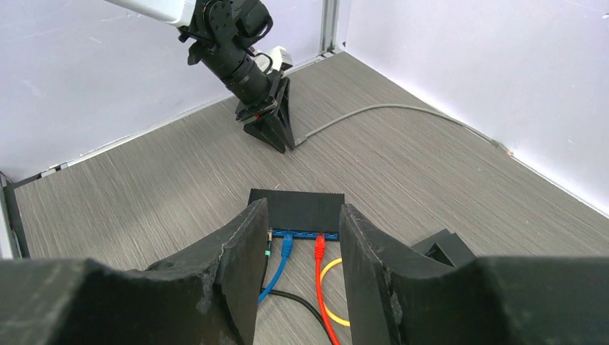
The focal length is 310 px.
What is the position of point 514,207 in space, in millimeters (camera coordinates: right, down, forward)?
(327, 53, 484)

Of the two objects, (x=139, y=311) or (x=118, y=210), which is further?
(x=118, y=210)

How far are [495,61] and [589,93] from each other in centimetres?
13.7

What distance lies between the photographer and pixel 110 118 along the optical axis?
58.3 cm

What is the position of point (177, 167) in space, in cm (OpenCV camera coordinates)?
(-21.5, -1.1, 51.8)

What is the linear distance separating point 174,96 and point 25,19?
0.809ft

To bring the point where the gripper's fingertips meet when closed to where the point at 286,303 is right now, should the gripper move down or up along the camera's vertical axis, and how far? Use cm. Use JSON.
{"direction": "down", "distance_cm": 14.4}

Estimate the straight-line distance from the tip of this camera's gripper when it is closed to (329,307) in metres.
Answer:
0.28

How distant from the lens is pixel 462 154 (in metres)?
0.55

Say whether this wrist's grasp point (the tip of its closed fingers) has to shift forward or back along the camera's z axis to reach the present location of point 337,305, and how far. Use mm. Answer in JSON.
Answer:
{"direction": "forward", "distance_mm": 235}

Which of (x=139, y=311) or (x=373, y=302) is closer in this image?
(x=139, y=311)

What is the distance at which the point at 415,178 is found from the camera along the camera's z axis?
51.6 centimetres

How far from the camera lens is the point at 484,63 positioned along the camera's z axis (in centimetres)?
53.1

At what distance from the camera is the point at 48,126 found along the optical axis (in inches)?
20.67

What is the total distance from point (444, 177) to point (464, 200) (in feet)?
0.16

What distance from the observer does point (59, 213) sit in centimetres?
45.7

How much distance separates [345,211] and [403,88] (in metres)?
0.62

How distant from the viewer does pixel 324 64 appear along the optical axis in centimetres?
72.8

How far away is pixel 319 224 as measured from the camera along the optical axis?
427mm

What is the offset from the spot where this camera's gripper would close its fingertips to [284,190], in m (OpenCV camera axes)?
(-0.032, 0.009, 0.345)

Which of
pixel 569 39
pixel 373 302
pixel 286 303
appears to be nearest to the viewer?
pixel 373 302

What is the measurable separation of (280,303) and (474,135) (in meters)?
0.47

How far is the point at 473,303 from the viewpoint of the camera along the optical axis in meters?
0.04

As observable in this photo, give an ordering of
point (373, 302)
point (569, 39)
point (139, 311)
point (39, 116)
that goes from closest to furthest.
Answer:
1. point (139, 311)
2. point (373, 302)
3. point (569, 39)
4. point (39, 116)

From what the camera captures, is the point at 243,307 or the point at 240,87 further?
the point at 240,87

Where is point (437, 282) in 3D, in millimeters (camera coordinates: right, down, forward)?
(18, 15, 43)

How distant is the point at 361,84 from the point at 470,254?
430 millimetres
